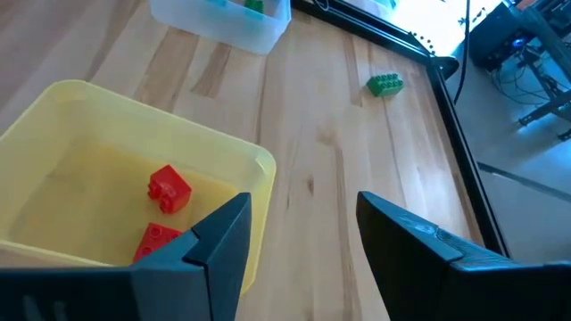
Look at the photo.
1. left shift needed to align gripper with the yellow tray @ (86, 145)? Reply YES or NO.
YES
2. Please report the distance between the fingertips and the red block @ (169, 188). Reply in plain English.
approx 6.8 inches
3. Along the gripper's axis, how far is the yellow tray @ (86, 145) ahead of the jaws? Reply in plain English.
Around 6.1 inches to go.
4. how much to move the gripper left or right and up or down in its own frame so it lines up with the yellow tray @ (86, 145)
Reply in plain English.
Move 7.5 inches left and 1.0 inches down.
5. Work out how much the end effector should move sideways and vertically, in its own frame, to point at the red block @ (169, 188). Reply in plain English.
Move 4.2 inches left and 2.1 inches down.
